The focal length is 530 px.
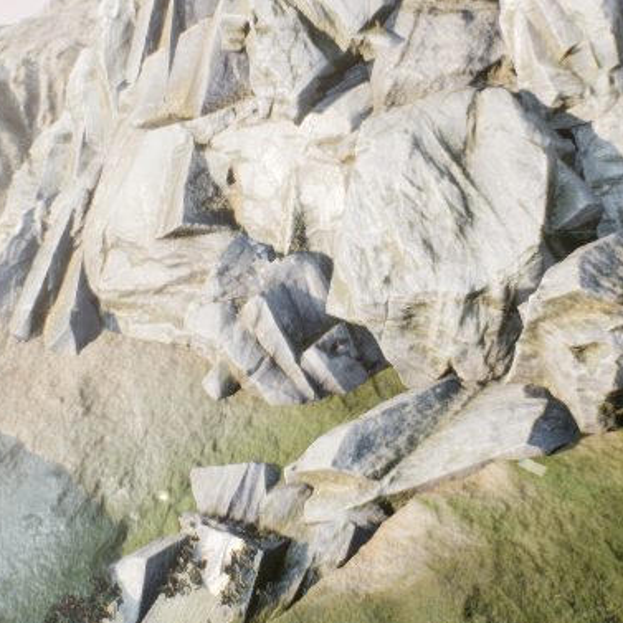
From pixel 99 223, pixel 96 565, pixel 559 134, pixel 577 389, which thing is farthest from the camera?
pixel 99 223

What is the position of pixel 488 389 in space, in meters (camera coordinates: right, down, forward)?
(3.41, 1.45, 11.10)

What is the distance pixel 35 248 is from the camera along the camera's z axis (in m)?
18.9

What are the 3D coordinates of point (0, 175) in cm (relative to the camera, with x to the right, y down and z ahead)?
(-1474, -642, 2306)

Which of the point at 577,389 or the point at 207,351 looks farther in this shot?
the point at 207,351

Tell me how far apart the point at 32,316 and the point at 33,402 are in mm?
3580

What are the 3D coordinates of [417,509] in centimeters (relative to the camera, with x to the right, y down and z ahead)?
(166, 317, 932)

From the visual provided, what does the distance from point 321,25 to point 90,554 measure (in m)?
14.6

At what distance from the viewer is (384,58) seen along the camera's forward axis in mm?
13834

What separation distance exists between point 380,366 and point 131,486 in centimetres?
634

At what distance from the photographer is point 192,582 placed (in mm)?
9984

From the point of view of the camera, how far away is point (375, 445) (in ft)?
34.2

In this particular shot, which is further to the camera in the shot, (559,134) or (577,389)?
(559,134)

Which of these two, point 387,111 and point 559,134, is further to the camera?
point 387,111

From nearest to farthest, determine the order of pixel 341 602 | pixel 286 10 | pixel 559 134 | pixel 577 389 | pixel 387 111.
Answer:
pixel 341 602 < pixel 577 389 < pixel 559 134 < pixel 387 111 < pixel 286 10

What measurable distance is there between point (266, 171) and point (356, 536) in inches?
389

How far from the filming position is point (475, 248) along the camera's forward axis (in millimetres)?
10954

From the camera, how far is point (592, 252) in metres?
9.51

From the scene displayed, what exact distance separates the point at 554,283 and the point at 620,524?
3.59m

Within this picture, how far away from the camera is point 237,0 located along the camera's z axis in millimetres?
17455

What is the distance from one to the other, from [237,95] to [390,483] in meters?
12.5

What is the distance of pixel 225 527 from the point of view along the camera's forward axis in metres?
10.4

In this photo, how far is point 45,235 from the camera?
19105mm
